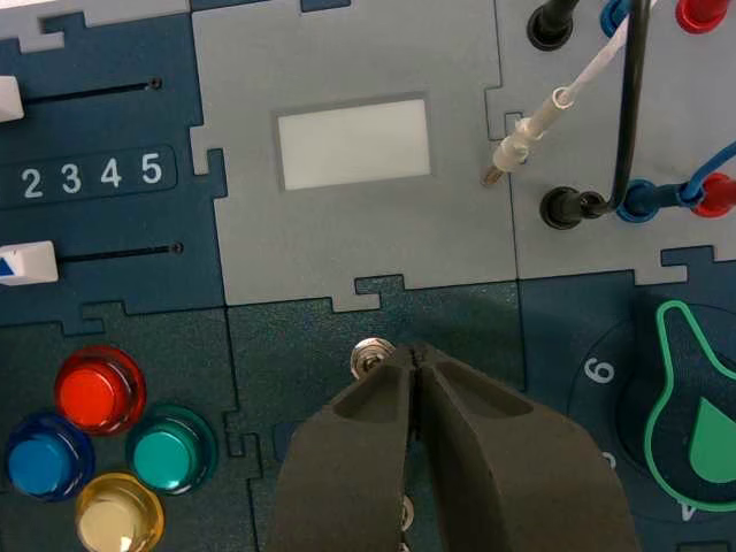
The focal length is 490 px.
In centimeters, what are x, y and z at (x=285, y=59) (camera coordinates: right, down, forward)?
(-2.8, -7.5, 16.8)

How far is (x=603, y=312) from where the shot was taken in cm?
16.3

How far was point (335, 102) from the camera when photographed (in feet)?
0.550

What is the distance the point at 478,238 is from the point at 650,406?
0.074m

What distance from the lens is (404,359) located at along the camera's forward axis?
0.405ft

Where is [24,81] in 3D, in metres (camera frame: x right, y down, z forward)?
(-0.125, -0.071, 0.180)

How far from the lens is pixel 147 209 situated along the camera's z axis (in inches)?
7.04

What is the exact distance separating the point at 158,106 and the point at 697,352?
194 millimetres

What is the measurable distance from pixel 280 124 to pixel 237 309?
0.221ft

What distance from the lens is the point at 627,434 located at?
0.514 ft

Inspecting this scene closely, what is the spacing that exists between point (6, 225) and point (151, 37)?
0.089 metres

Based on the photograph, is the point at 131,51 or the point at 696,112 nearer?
the point at 696,112

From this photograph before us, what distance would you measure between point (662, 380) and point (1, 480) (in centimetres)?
24.3

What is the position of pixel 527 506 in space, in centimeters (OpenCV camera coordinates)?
(2.3, 3.3, 6.9)

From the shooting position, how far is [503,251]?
6.51 inches

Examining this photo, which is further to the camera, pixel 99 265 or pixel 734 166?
pixel 99 265

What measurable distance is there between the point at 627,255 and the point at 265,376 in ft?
0.436

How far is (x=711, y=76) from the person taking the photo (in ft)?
0.500

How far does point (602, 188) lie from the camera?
0.160m

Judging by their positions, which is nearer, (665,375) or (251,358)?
(665,375)

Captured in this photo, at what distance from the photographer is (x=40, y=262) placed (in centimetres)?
17.5
